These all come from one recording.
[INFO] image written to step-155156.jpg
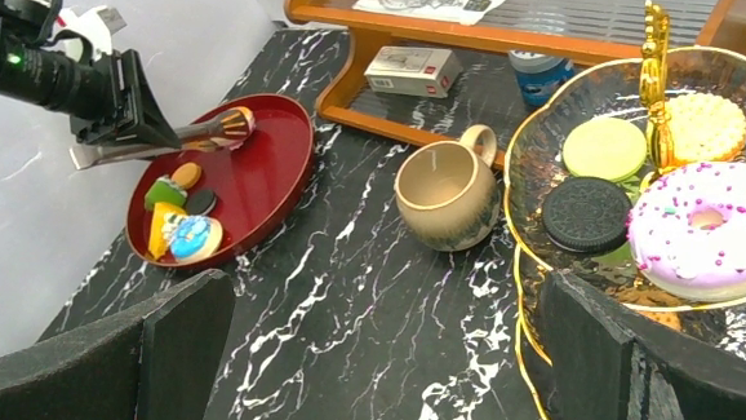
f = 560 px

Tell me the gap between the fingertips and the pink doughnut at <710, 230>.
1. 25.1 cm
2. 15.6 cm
2. 15.6 cm
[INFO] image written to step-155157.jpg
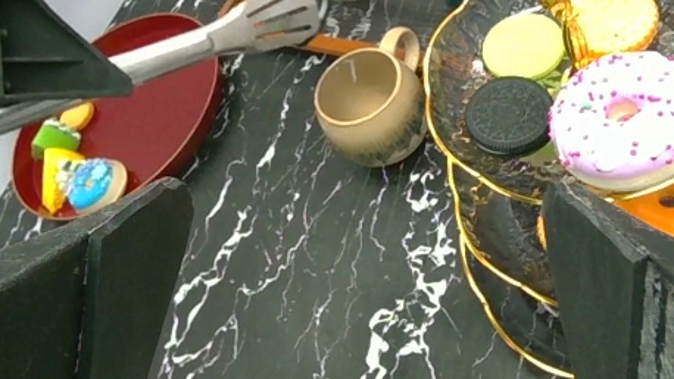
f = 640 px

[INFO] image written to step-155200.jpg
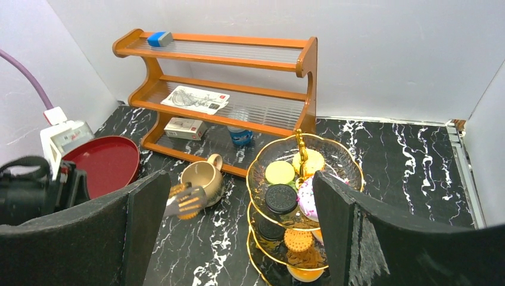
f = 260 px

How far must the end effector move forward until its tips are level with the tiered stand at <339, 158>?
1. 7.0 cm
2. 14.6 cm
2. 14.6 cm
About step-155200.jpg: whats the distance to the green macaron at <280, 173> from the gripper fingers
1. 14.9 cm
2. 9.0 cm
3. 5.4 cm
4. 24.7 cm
4. 24.7 cm
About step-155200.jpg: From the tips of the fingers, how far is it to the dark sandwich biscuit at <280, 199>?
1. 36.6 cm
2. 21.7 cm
2. 21.7 cm
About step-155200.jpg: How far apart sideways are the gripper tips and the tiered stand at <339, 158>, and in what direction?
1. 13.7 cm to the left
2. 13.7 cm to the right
2. 13.7 cm to the right
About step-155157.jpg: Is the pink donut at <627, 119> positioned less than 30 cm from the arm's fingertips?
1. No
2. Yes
2. Yes
